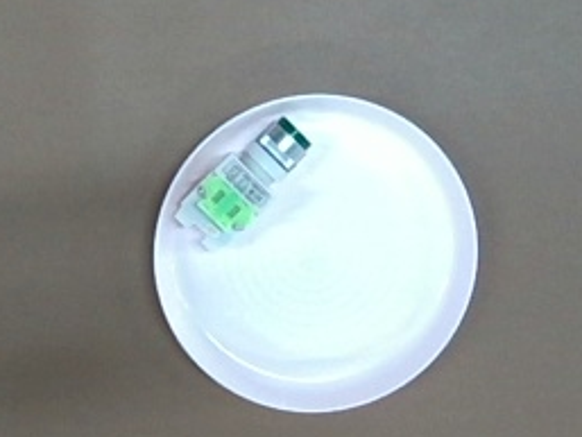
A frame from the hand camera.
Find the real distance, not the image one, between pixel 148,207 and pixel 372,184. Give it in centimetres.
Around 13.0 cm.
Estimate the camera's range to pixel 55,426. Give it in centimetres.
Around 52.4 cm.
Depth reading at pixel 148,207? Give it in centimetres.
Around 51.1 cm.
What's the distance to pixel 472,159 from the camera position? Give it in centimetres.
Around 51.9 cm.
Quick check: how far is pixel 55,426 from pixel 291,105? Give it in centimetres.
Around 24.1 cm.
